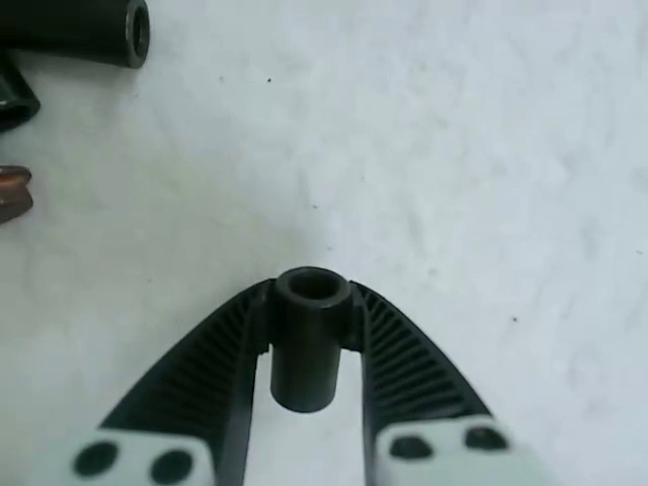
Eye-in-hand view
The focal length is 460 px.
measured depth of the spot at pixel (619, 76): 16 centimeters
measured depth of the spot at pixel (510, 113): 16 centimeters
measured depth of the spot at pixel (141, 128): 15 centimeters
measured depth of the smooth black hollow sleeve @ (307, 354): 12 centimeters
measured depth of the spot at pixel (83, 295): 15 centimeters
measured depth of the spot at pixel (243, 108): 15 centimeters
